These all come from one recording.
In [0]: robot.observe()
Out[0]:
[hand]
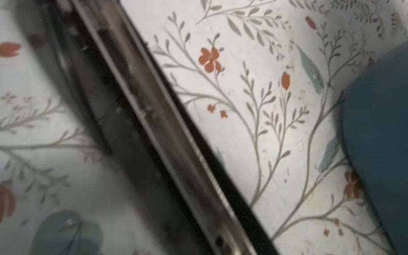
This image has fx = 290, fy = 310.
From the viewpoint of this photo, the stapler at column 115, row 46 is 0.10 m away.
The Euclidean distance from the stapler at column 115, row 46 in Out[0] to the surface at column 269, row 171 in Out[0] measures 0.09 m.
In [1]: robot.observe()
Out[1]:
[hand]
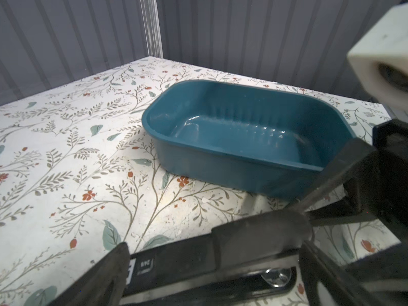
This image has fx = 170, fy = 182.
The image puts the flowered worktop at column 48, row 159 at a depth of 0.25 m.
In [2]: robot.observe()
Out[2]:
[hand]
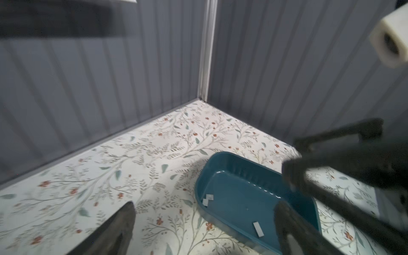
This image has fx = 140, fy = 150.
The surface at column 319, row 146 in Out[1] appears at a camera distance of 0.24 m.
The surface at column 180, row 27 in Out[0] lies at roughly 0.14 m from the camera.
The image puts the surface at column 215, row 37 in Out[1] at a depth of 0.56 m.
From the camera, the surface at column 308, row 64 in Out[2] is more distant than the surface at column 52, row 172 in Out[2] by 0.11 m.
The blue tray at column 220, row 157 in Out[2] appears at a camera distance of 0.39 m.
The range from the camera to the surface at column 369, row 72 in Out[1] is 0.08 m.
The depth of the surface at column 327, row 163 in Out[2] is 0.09 m.
